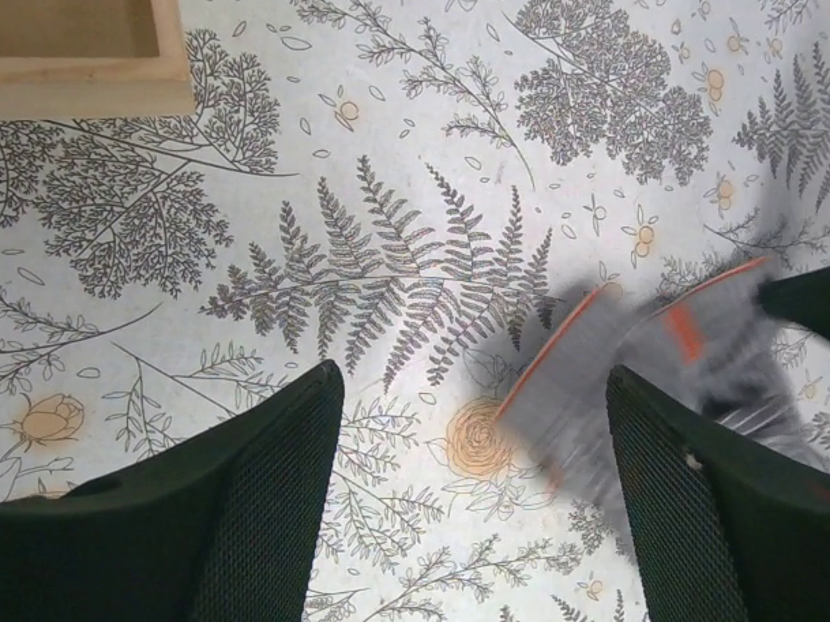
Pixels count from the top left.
distance from fingertips to the wooden organizer box at (38, 42)?
=> around 19.0 centimetres
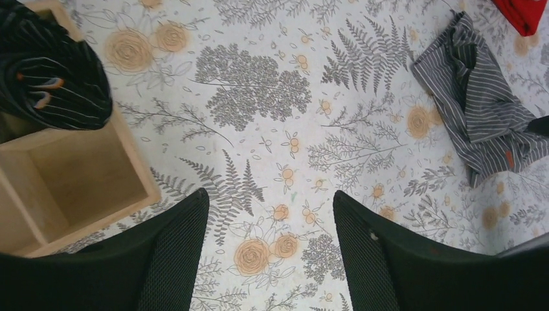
distance from fingertips to the grey striped underwear at (487, 118)?
=> around 40.1 centimetres
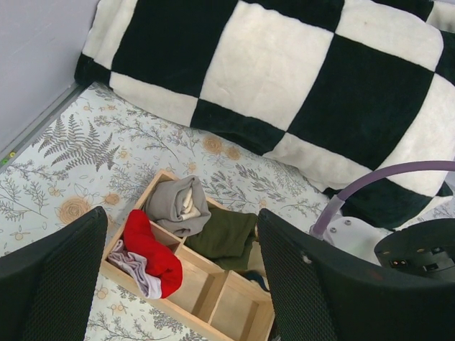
distance from fingertips to the box at (233, 305)?
=> around 34.4 centimetres
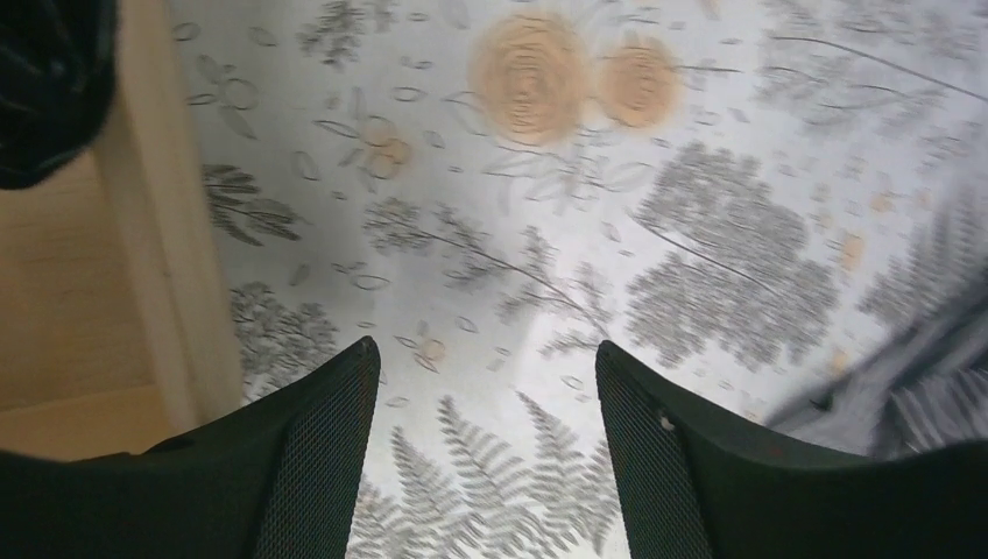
distance from fingertips to the wooden organizer box at (121, 375)?
=> around 10.4 centimetres
